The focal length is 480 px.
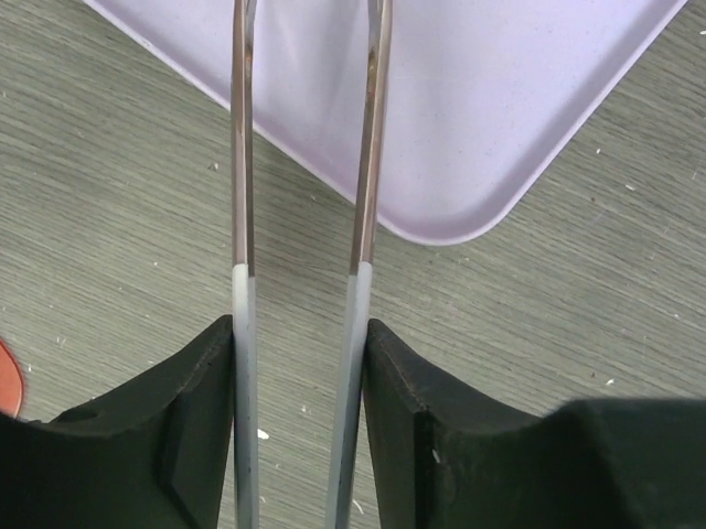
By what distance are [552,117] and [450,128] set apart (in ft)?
0.136

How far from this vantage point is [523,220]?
0.712 feet

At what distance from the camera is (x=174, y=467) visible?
0.072 meters

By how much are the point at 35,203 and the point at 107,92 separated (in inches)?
2.39

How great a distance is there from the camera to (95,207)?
0.671ft

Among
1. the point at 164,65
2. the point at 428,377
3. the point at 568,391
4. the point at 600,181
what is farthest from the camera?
the point at 568,391

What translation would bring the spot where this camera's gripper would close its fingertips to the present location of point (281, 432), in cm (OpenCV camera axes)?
(-1.8, 6.4, 8.5)

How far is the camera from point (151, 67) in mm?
194

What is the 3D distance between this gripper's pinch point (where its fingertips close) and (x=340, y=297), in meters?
0.073

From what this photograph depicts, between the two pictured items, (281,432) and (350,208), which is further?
(281,432)

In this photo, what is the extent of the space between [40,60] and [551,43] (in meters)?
0.212

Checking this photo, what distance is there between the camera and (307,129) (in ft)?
0.657

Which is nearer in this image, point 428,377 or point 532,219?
point 428,377

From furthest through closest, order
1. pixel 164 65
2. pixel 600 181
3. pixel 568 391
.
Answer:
pixel 568 391, pixel 600 181, pixel 164 65

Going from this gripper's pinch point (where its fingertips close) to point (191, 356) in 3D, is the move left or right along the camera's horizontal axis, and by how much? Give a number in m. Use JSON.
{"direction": "left", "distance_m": 0.019}

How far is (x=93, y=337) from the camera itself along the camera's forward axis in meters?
0.217

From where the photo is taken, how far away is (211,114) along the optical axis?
199 mm

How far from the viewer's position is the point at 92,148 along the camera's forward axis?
199 mm

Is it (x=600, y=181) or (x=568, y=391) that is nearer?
(x=600, y=181)

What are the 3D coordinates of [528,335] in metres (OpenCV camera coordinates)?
(0.081, 0.033, 0.229)

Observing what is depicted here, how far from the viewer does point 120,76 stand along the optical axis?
0.194m

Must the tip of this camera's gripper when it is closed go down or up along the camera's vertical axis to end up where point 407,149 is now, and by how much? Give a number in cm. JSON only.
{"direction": "up", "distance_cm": 6.8}

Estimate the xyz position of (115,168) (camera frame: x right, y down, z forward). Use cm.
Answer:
(-10.5, -4.3, 20.1)

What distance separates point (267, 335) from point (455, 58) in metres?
0.144

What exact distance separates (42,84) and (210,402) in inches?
6.91

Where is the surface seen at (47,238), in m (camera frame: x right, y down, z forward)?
(-0.140, -0.012, 0.206)

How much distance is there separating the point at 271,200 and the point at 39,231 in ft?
0.357
